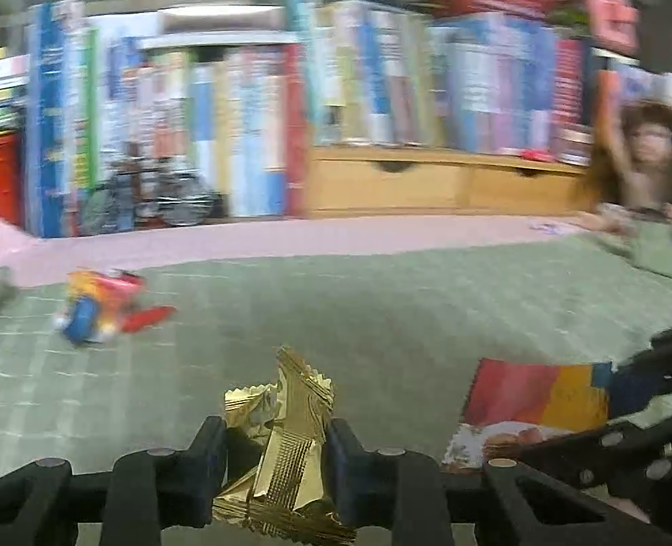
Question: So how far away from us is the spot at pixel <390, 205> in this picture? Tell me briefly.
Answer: About 69.3 cm.

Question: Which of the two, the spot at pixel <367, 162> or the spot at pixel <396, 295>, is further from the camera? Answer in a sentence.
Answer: The spot at pixel <367, 162> is deeper.

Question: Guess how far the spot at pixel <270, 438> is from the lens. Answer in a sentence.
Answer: It's 12.7 cm away.

